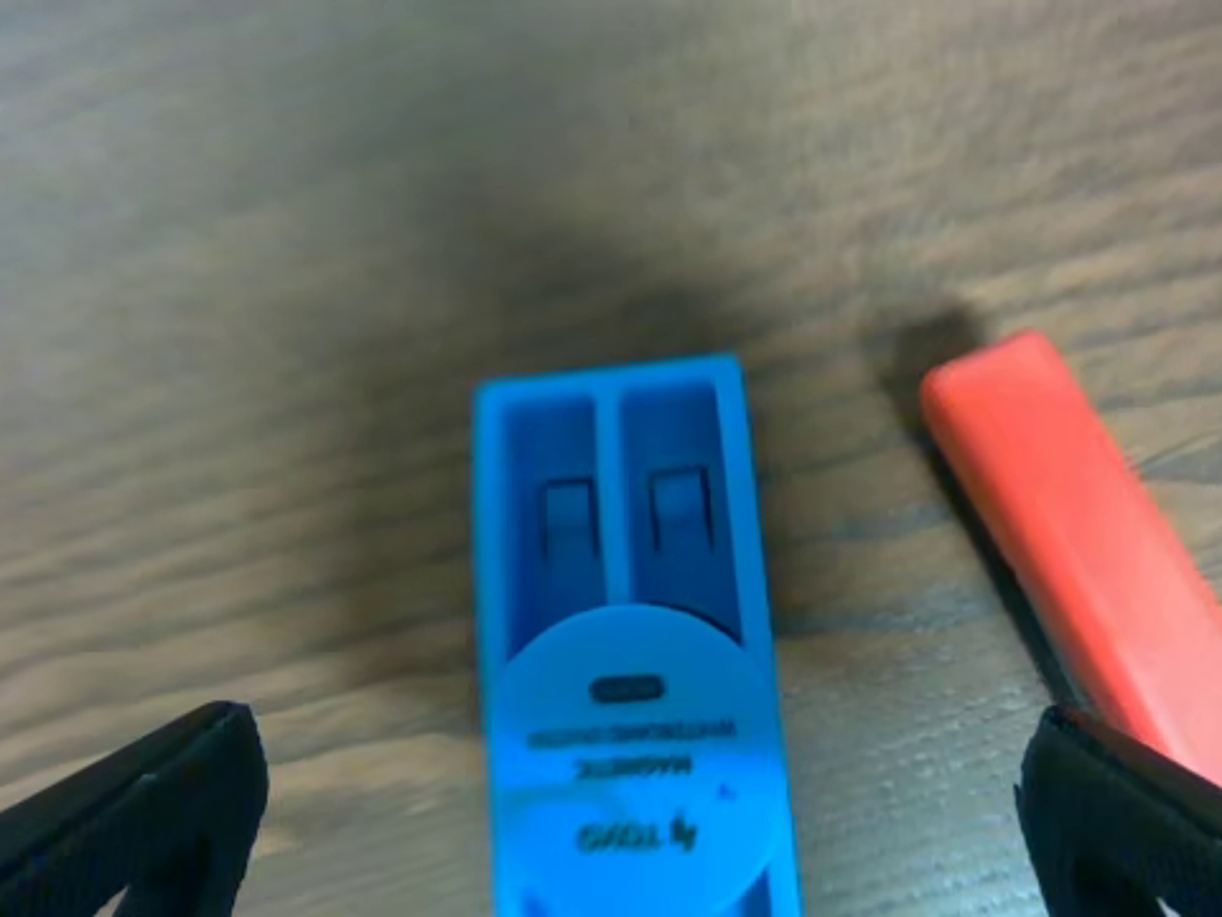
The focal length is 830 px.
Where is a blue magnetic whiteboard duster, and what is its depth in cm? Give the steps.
Position in the image: (637, 765)
Opposite edges: (479, 654), (768, 635)
Apparent size = √((768 − 479)² + (654 − 635)²) = 290 px
Physical size ≈ 5.1 cm
Depth = focal length × physical size ÷ apparent size = 830 × 5.1 ÷ 290 = 14.6 cm
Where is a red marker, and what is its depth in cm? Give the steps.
Position in the image: (1157, 658)
Opposite edges: (1072, 671), (1208, 585)
Apparent size = √((1208 − 1072)² + (671 − 585)²) = 161 px
Physical size ≈ 2.4 cm
Depth = focal length × physical size ÷ apparent size = 830 × 2.4 ÷ 161 = 12.4 cm
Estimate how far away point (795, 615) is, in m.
0.17
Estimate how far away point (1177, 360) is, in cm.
16.4
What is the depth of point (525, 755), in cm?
14.0
